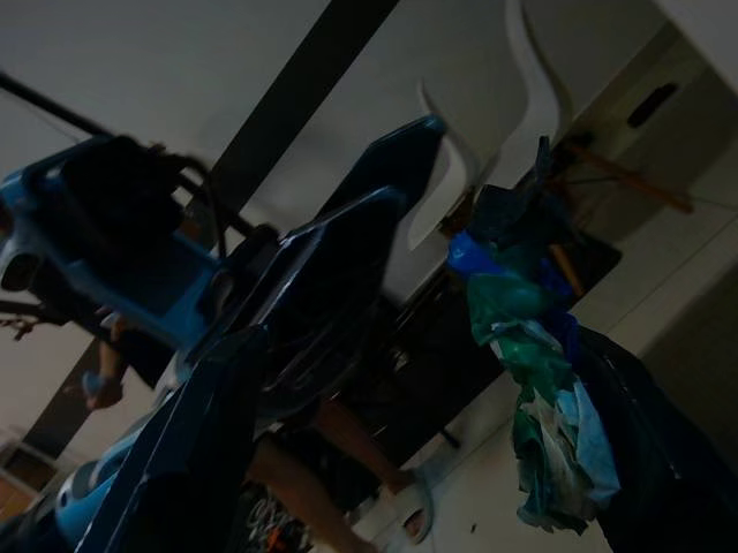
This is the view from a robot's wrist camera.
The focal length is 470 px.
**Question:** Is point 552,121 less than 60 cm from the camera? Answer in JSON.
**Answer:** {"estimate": false}

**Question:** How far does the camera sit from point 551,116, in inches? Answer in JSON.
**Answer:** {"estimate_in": 43.2}

